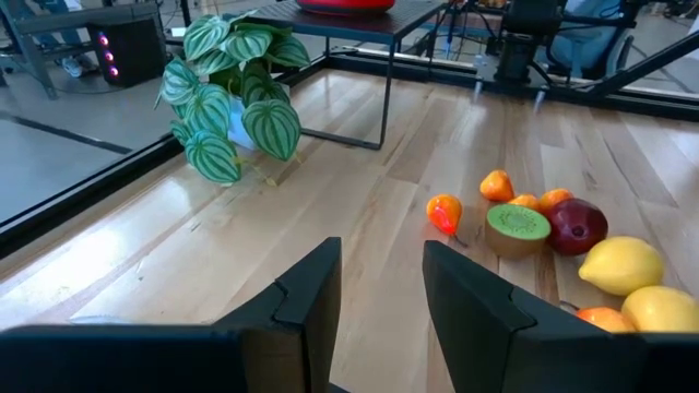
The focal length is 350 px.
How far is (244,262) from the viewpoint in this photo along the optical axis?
0.924 ft

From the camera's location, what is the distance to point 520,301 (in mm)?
67

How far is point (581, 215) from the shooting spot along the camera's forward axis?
28.5 cm

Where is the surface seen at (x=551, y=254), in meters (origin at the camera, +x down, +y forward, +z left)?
(0.048, 0.303, -0.171)

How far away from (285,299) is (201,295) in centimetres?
21.4

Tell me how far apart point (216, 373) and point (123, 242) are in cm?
31.3

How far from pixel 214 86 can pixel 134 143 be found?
2.292 m

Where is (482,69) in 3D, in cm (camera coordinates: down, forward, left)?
(-25.6, 69.1, -25.5)

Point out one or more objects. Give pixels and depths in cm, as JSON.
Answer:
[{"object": "dark red fruit", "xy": [578, 225], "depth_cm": 28.2}, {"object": "cut kiwi", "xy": [519, 225], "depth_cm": 28.5}]

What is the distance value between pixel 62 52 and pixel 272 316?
3.962 m

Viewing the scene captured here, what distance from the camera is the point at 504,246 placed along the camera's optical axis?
11.12 inches

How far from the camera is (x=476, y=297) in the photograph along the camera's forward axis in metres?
0.070

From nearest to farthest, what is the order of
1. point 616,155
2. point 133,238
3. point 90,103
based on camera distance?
point 133,238 → point 616,155 → point 90,103

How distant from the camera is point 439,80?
0.701 m

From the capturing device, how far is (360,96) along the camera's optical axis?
61.6 cm

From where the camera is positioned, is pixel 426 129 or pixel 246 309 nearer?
pixel 246 309

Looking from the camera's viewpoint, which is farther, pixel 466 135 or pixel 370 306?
pixel 466 135

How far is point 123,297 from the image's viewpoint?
24.8 centimetres
